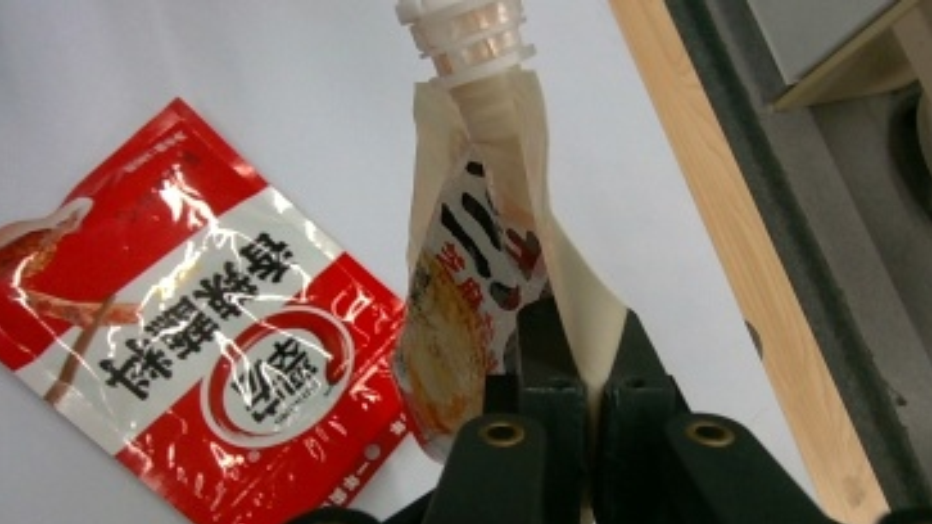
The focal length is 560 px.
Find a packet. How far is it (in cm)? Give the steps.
Pixel: (198, 342)
Edge pixels: (80, 222), (364, 482)
Size in pixels = sqrt((364 - 80)^2 + (482 - 222)^2) = 385 px
Actual size ≈ 19.5 cm
Depth = focal length * actual size / size in pixels = 560 * 19.5 / 385 = 28.4 cm
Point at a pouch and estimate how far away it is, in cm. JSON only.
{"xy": [476, 301], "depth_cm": 13.5}
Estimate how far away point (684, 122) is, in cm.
50.5
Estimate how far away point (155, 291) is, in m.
0.286
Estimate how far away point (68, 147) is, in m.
0.300
